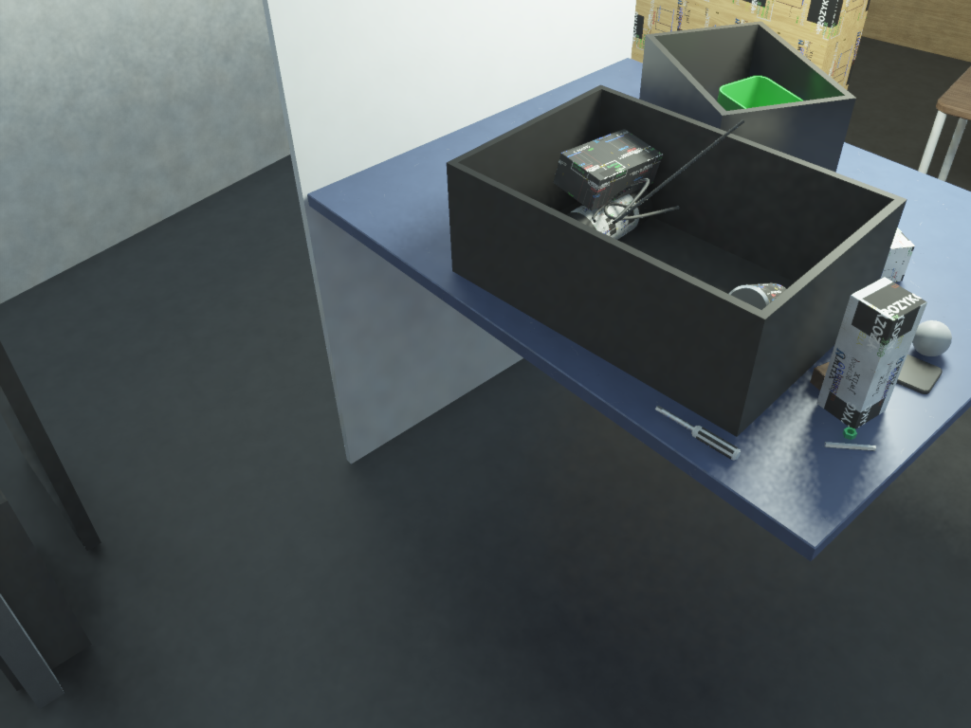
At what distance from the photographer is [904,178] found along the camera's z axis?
6.001ft

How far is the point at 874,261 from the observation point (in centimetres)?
139.1

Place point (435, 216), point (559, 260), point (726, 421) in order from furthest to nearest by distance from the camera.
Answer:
point (435, 216), point (559, 260), point (726, 421)

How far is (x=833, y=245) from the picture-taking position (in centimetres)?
147.9

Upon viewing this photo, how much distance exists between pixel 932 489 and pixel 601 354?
1.308 meters

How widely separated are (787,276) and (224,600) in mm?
1423

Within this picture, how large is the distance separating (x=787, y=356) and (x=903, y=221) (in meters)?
0.610

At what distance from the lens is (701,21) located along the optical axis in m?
2.949

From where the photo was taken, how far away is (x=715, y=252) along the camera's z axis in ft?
5.391

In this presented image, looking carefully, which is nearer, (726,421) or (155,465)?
(726,421)

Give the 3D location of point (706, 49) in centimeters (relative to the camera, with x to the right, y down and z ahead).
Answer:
(47.0, -66.7, 189.7)

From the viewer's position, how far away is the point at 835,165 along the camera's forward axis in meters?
1.710

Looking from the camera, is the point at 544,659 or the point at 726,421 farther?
the point at 544,659

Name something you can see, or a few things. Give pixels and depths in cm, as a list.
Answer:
- ball [932,338]: 138.6 cm

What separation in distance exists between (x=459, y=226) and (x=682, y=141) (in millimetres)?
431

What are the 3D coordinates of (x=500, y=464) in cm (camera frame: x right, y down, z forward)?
(3.9, 26.4, 236.3)

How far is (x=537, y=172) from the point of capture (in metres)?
1.645

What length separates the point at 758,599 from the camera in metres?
2.039
